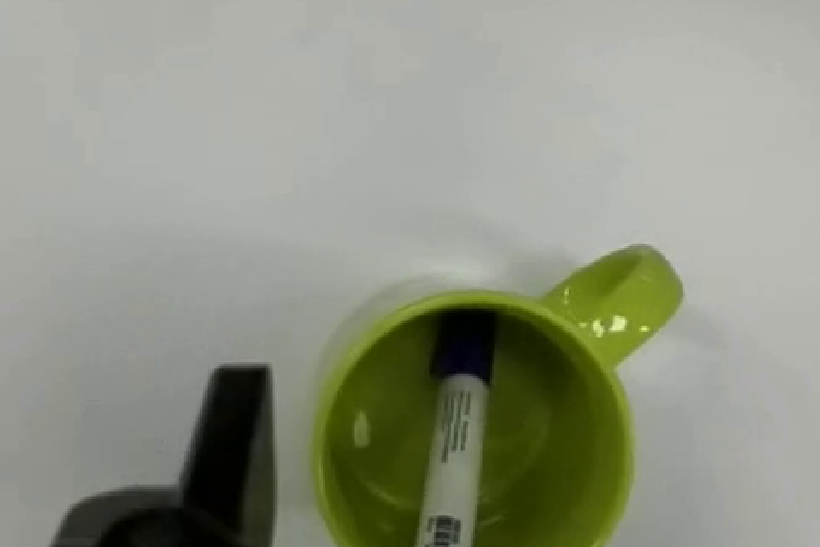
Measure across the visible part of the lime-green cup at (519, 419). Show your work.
Real span ≈ 8.5 cm
Edge pixels: (324, 366), (632, 450)
Span in pixels = √((632 - 324)² + (450 - 366)²) = 319 px
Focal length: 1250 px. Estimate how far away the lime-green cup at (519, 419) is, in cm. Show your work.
Depth = focal length × real span / span in pixels = 1250 × 8.5 / 319 = 33.3 cm
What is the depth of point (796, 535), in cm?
43.1
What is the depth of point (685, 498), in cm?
42.8
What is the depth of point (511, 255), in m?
0.423
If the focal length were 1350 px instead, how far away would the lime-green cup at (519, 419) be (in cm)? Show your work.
Depth = focal length × real span / span in pixels = 1350 × 8.5 / 319 = 36.0 cm
